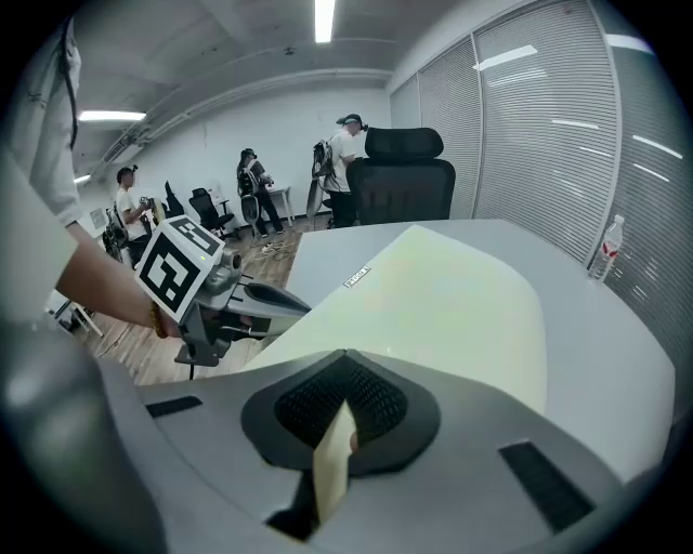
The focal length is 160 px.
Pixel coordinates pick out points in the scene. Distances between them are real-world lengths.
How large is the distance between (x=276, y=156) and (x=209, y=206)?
1585 millimetres

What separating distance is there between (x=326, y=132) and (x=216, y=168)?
2.318m

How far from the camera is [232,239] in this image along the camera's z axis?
2.965 meters

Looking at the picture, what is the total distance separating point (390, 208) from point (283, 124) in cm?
317.4

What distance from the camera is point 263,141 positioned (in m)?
2.373

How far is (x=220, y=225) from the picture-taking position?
8.464 ft

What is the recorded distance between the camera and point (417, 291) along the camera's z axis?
14.5 centimetres

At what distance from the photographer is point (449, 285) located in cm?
14.9

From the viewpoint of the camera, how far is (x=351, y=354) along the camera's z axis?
0.320ft

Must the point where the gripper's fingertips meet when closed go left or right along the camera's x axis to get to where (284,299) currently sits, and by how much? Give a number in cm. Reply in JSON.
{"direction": "left", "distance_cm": 7.3}

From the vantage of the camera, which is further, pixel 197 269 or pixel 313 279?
pixel 313 279

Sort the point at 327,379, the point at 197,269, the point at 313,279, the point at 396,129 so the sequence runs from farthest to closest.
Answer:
1. the point at 396,129
2. the point at 313,279
3. the point at 197,269
4. the point at 327,379

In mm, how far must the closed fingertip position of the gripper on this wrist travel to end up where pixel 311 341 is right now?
32

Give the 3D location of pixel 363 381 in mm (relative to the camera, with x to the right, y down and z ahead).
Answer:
(9, 61, 82)

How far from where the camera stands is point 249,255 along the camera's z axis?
2271 millimetres

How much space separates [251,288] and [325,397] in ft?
0.522

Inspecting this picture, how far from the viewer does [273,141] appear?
2.400m

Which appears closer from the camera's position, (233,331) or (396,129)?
(233,331)

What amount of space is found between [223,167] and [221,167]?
5.4 centimetres

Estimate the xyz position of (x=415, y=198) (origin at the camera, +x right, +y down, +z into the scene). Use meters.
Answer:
(0.309, -0.342, 0.681)

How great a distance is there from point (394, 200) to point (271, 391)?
767 mm

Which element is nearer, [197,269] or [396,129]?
[197,269]

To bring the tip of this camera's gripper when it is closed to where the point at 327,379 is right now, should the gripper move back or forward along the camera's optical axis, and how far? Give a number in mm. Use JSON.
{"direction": "back", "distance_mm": 23}

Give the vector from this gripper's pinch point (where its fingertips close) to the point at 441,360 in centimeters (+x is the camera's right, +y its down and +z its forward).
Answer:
(8.1, 1.6, 0.4)

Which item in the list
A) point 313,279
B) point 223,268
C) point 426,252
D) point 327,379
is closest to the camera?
point 327,379

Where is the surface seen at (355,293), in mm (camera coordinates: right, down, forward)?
(8, 19, 149)

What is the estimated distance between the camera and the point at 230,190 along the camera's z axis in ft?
9.062
